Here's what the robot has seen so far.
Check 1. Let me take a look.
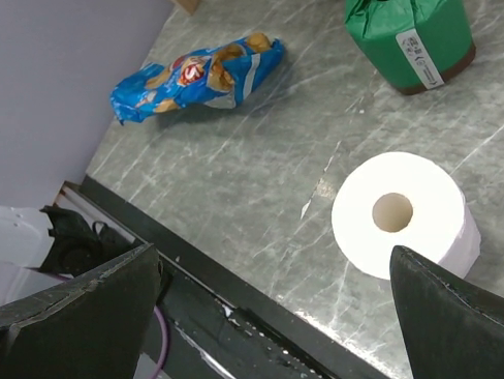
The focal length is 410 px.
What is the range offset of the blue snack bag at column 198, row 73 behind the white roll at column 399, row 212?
24.5 cm

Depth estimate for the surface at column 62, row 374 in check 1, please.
8.9 cm

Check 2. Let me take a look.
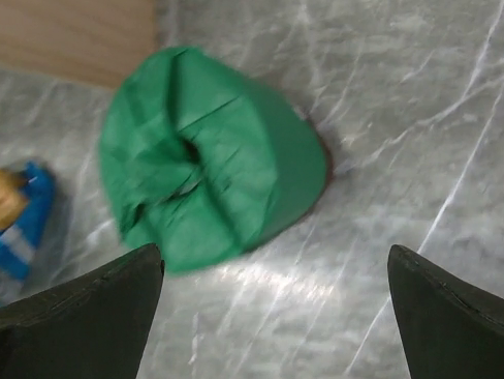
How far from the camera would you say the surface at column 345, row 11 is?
28.8 cm

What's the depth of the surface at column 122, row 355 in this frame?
11.6 cm

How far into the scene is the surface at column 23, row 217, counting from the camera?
36.6 cm

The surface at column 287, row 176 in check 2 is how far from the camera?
21.1 cm

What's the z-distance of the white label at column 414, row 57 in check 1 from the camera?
39.9 cm

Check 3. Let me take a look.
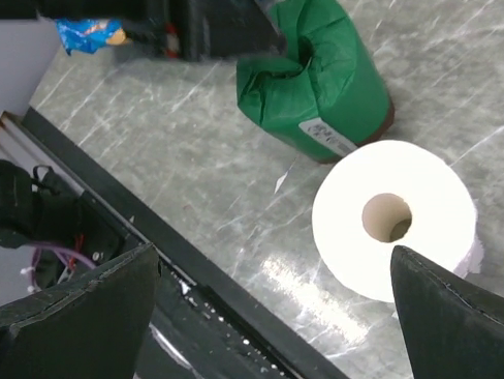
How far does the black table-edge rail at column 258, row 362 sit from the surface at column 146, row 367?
14.4 cm

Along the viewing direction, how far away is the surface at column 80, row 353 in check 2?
9.4 cm

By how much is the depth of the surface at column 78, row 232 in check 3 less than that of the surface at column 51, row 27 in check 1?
18.8 cm

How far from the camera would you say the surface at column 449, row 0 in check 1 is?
36.1 cm

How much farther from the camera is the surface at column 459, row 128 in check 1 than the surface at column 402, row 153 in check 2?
14.1 cm

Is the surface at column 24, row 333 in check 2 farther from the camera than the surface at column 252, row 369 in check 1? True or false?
false

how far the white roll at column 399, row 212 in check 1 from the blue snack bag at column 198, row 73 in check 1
36.2 cm

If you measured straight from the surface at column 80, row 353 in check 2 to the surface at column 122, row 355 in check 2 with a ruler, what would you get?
2.4 cm

